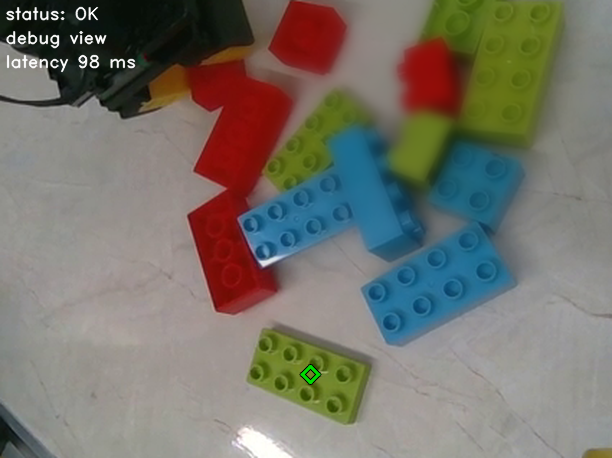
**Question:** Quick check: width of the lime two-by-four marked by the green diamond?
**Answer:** 3.5 centimetres

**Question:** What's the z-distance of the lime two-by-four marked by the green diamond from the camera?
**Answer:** 29.4 centimetres

